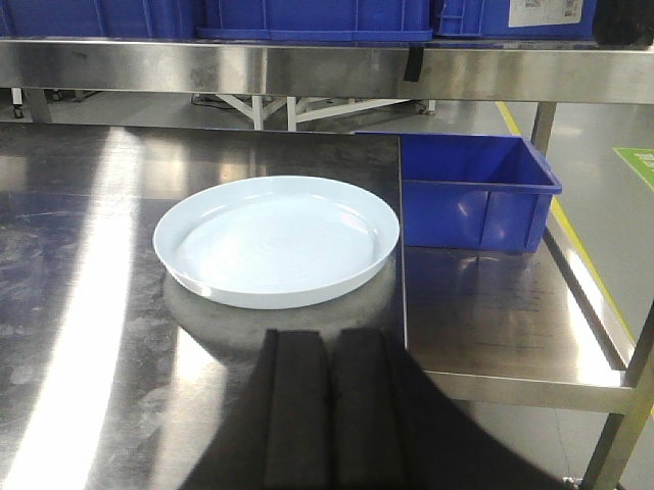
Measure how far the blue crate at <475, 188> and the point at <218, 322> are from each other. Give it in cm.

89.4 cm.

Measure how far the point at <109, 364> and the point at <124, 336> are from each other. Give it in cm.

2.4 cm.

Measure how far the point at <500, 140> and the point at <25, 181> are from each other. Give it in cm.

113.1 cm.

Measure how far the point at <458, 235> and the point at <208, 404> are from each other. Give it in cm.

98.5 cm.

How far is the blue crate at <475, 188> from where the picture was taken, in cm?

110.8 cm.

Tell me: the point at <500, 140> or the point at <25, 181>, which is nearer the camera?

The point at <25, 181>.

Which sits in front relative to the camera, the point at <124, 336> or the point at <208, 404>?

The point at <208, 404>.

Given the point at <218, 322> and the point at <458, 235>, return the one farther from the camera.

The point at <458, 235>.

